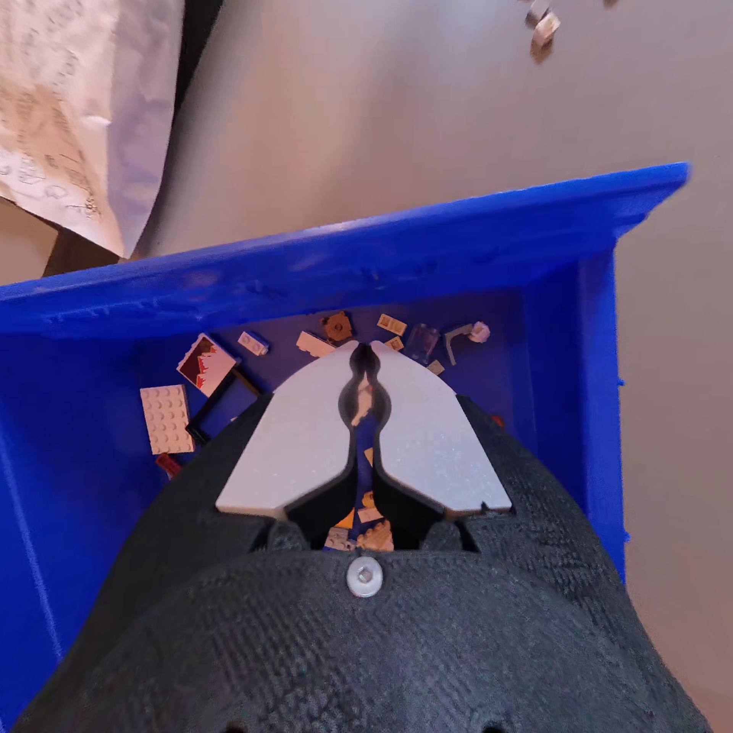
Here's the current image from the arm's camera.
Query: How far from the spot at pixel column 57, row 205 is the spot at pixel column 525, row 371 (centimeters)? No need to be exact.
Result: That's roughly 30 cm.
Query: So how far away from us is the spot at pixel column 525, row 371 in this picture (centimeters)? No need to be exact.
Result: Looks like 19 cm.
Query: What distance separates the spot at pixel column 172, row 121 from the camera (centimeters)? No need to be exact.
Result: About 19 cm.
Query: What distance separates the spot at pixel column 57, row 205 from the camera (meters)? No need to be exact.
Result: It's 0.19 m away.
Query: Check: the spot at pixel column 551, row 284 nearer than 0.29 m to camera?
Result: yes
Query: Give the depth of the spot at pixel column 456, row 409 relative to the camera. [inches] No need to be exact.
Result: The spot at pixel column 456, row 409 sits about 4 in away.
